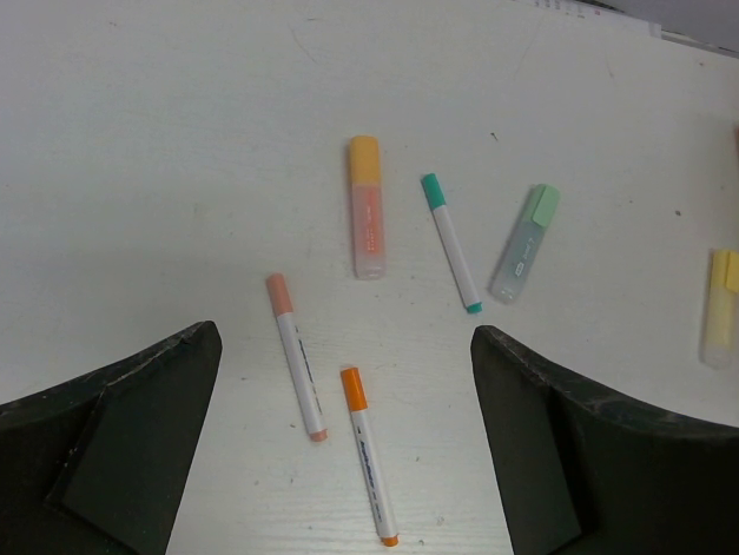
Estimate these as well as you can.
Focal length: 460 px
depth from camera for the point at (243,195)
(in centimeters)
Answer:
35.7 centimeters.
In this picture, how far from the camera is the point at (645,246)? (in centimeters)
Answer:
Looks like 44.2 centimeters.
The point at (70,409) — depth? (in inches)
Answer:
3.0 inches or so.
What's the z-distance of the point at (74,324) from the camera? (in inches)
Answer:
Roughly 11.9 inches.
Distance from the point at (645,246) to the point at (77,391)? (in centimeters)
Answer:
About 47.9 centimeters, straight-line.
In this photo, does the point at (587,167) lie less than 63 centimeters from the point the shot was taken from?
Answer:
Yes.
